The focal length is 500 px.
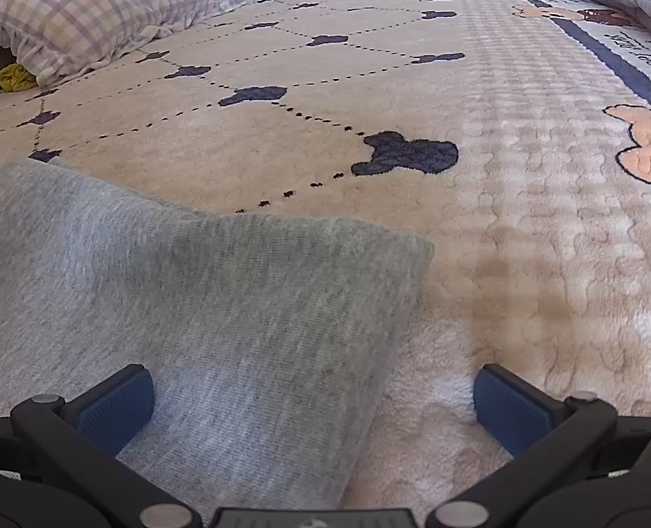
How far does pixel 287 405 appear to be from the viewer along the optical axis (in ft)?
0.417

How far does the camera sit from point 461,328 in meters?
0.164

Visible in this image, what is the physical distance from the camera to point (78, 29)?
756mm

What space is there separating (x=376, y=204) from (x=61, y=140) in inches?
13.23

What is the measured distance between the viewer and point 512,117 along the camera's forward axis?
0.301 m

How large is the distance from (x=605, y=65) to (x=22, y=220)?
50.9cm

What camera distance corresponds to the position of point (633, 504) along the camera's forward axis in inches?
2.05

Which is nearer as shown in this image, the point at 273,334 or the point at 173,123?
the point at 273,334

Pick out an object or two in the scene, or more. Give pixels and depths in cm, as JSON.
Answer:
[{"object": "blanket", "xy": [558, 265], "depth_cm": 18.2}, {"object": "sweatshirt", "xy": [132, 292], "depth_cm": 18.2}]

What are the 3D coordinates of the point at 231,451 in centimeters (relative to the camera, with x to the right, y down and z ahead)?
(-2.4, 4.9, 12.2)

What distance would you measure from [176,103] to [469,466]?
0.442 metres

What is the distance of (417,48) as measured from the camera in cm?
55.4

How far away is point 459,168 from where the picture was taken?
260 millimetres

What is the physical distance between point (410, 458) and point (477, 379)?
0.093 ft

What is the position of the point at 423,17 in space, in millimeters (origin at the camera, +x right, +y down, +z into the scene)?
(158, -391, 722)

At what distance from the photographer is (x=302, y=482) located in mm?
111

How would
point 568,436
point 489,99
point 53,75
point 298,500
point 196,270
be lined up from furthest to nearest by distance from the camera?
point 53,75
point 489,99
point 196,270
point 298,500
point 568,436

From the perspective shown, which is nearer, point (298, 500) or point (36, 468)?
point (36, 468)
